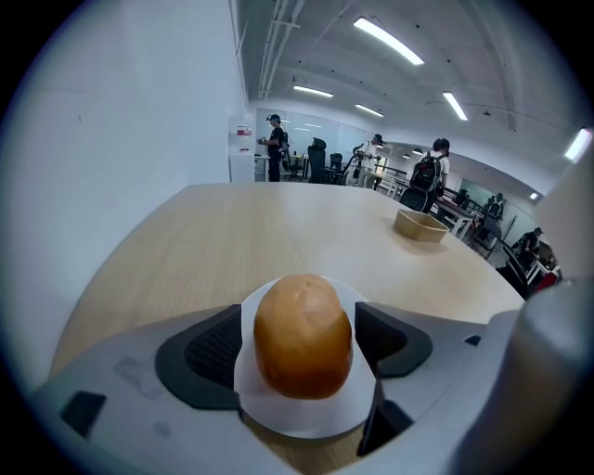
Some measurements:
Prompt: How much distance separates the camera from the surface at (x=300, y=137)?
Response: 404.4 centimeters

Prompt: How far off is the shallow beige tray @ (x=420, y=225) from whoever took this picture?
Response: 27.7 centimeters

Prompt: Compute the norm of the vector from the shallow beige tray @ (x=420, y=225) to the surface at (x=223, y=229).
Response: 44.4 centimeters

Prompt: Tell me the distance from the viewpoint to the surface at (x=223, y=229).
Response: 24.9 centimeters

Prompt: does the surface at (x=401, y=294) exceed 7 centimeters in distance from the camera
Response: Yes

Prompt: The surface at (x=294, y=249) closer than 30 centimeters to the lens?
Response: Yes

